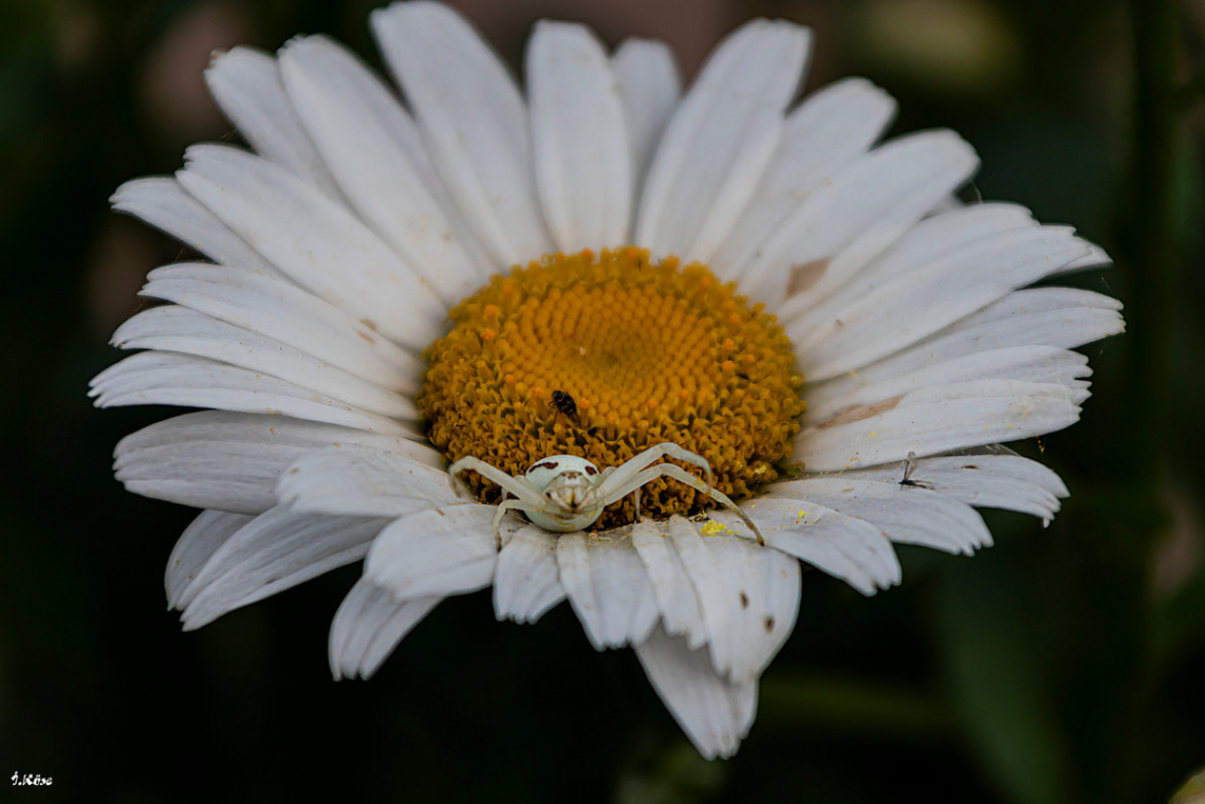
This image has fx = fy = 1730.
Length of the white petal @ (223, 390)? 17 millimetres.
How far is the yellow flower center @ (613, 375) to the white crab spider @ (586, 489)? 14 millimetres.
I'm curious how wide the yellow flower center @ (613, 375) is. 23 millimetres.
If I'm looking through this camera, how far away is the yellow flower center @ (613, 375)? 104 millimetres.
